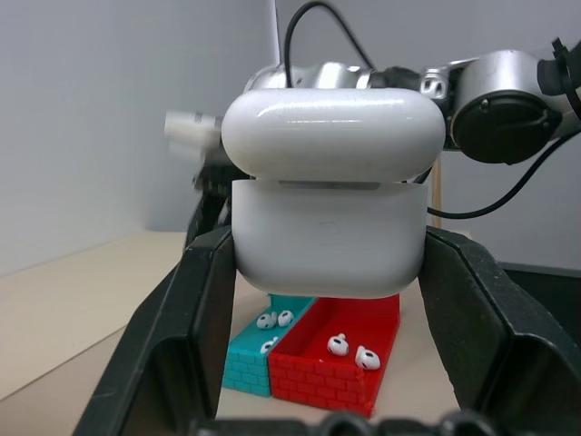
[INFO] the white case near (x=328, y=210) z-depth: 3.5 inches.
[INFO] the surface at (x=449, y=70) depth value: 11.3 inches.
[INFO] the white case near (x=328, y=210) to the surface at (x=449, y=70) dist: 10.3 inches.
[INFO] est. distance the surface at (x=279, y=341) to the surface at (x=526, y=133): 9.6 inches.
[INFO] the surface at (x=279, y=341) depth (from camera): 10.8 inches.
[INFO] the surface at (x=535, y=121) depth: 10.1 inches.
